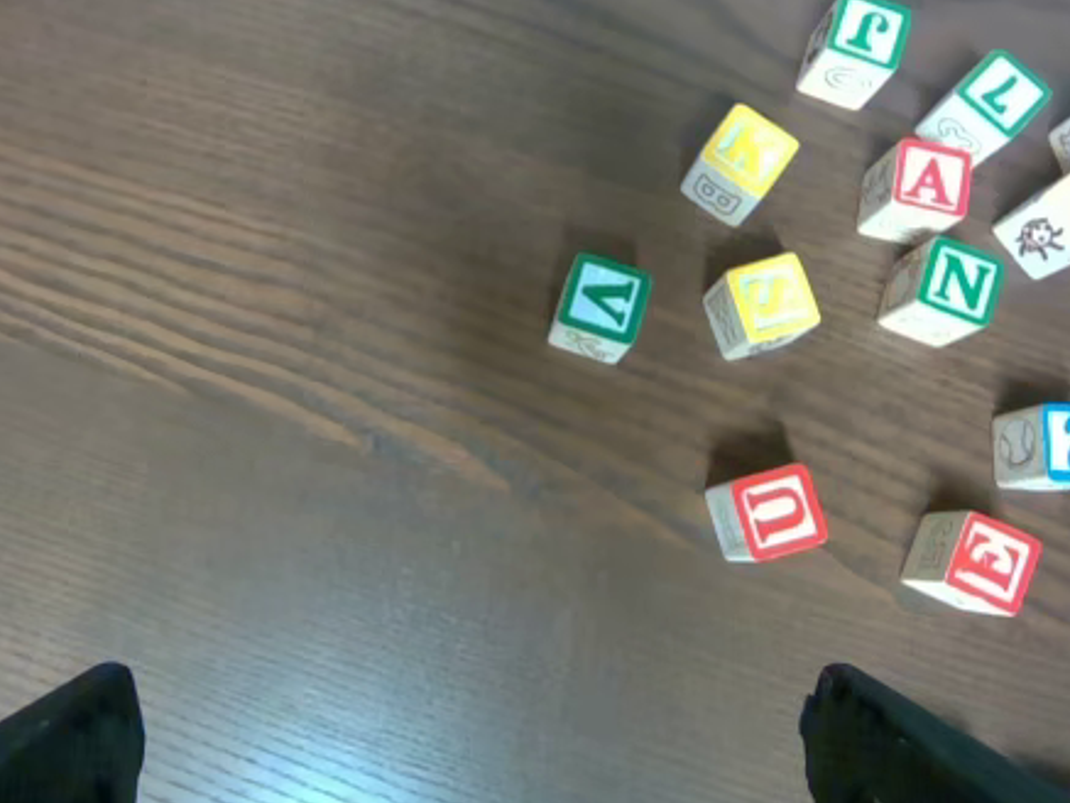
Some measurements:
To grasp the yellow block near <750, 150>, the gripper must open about 30 mm.
